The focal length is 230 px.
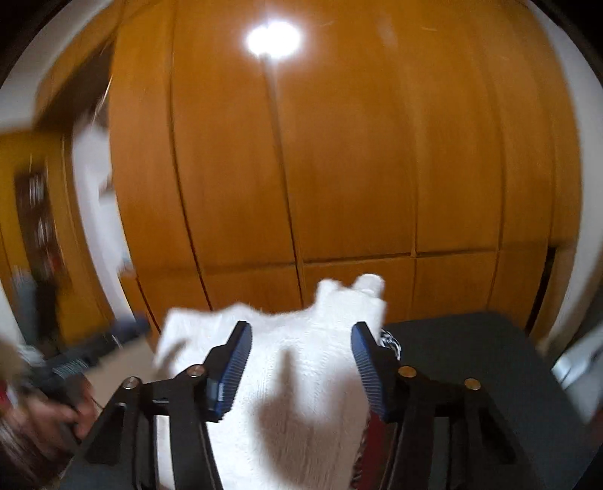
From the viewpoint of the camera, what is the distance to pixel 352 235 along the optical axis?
27.10 inches

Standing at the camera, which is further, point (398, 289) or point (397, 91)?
point (398, 289)

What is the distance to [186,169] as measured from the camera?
0.673 meters

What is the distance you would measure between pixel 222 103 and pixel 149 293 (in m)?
0.864

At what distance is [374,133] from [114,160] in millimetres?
1043

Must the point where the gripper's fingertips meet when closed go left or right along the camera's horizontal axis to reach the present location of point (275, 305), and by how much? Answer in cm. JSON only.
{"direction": "left", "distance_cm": 8.8}

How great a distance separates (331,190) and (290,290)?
1.180 feet

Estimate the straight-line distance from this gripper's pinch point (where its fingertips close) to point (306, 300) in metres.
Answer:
0.669

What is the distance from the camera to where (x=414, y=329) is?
2.047 ft

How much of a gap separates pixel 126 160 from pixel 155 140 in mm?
192

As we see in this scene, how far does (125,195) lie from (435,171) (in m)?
1.167

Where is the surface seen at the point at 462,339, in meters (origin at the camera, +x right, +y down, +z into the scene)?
(0.472, 0.230, 0.520)

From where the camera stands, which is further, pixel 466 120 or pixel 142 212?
pixel 142 212

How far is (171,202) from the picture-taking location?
2.381 feet

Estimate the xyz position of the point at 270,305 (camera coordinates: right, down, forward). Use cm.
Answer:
(-10.8, 16.2, 82.1)

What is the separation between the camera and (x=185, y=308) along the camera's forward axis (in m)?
0.898

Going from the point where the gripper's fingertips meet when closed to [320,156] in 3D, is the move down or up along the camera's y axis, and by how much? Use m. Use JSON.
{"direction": "up", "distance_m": 0.335}

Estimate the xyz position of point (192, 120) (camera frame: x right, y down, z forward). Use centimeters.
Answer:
(-36.0, -47.0, 60.7)

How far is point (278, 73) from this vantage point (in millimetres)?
523

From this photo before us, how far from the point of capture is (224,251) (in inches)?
30.23

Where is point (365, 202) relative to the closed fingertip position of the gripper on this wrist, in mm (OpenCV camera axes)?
(192, -207, 518)

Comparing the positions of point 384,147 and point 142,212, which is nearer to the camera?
point 384,147

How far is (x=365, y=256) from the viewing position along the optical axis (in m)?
0.707

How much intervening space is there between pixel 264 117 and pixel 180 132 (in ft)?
1.005

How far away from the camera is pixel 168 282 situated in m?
0.863
